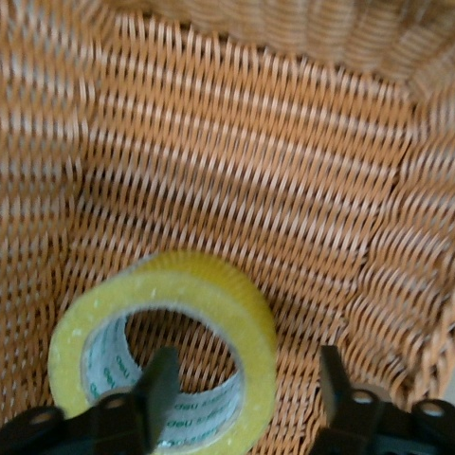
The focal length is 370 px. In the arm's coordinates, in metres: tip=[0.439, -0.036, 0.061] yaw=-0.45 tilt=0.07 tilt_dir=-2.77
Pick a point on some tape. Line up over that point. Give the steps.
Tape: at (223, 419)
Going straight down, the gripper lands at: (249, 357)
Gap right in the image ≈ -0.017 m
Gap up in the image ≈ -0.044 m
Image right, in the arm's axes = (cos(yaw), sin(yaw)) = (cos(-0.45), sin(-0.45)) = (0.900, -0.435)
Image up, in the arm's axes = (-sin(yaw), cos(yaw)) = (0.435, 0.900)
Move = gap right × image right + gap up × image up = -0.017 × (0.900, -0.435) + (-0.044) × (0.435, 0.900) = (-0.034, -0.032) m
Goal = tip + move = (0.439, -0.036) + (-0.034, -0.032) = (0.405, -0.068) m
Length of the move = √((-0.034)² + (-0.032)²) = 0.047 m
Lined up already (within 0.02 m)? 0.047 ≥ 0.02, so no
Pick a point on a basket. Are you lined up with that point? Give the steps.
Basket: at (351, 149)
Going straight down, the gripper lands at: (249, 357)
Gap right in the image ≈ 0.053 m
Gap up in the image ≈ 0.095 m
Image right, in the arm's axes = (cos(yaw), sin(yaw)) = (cos(-0.45), sin(-0.45)) = (0.900, -0.435)
Image up, in the arm's axes = (-sin(yaw), cos(yaw)) = (0.435, 0.900)
Move = gap right × image right + gap up × image up = 0.053 × (0.900, -0.435) + 0.095 × (0.435, 0.900) = (0.089, 0.062) m
Goal = tip + move = (0.439, -0.036) + (0.089, 0.062) = (0.528, 0.026) m
Length of the move = √(0.089² + 0.062²) = 0.108 m
Lined up (within 0.02 m)? 0.108 ≥ 0.02, so no
